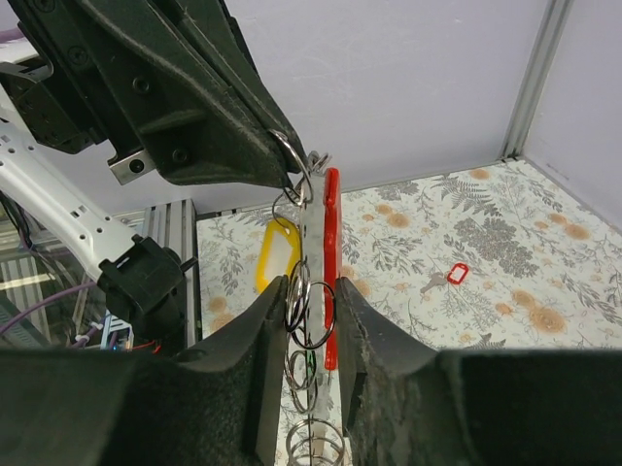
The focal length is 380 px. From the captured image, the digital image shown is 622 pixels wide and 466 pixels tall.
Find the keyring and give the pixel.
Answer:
[313,225]

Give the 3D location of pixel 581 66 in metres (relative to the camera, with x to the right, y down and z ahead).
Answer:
(0.477, -0.305, 0.671)

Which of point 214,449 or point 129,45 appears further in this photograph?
point 129,45

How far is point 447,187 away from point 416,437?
2.537 feet

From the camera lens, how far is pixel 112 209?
739 millimetres

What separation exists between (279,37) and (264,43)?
0.025 metres

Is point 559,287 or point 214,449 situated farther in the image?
point 559,287

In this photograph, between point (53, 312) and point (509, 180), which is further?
point (509, 180)

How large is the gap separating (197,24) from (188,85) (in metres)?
0.024

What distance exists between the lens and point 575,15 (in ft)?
2.170

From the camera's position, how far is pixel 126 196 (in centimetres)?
72.9

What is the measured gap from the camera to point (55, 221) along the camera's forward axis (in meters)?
0.406

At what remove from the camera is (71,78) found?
0.149 m

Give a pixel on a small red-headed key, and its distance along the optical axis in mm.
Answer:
(455, 275), 584 mm

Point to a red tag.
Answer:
(331,262)

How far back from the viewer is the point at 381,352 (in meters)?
0.078

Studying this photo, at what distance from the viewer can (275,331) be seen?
0.092 metres

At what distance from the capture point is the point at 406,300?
1.826 feet

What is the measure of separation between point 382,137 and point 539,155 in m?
0.349

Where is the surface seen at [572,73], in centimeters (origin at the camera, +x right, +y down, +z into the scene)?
(47.5, -30.2, 69.1)
